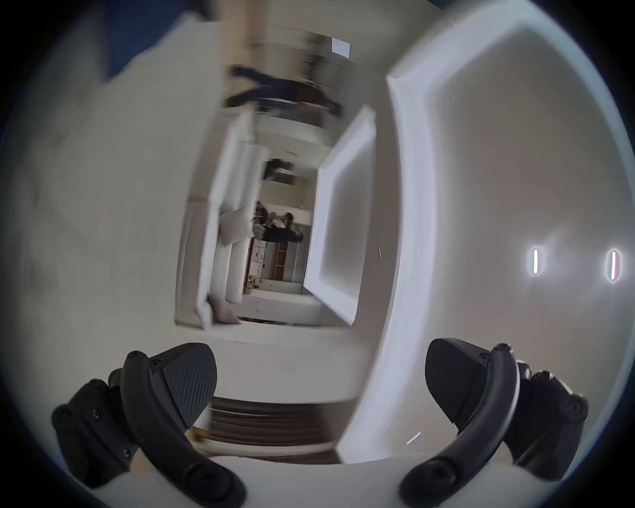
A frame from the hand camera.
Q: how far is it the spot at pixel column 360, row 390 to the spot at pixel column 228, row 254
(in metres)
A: 2.49 metres
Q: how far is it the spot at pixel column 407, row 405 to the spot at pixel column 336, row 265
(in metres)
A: 3.40 metres
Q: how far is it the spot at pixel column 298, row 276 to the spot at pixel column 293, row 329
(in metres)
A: 4.01 metres
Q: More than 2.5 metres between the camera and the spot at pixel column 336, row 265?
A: Yep
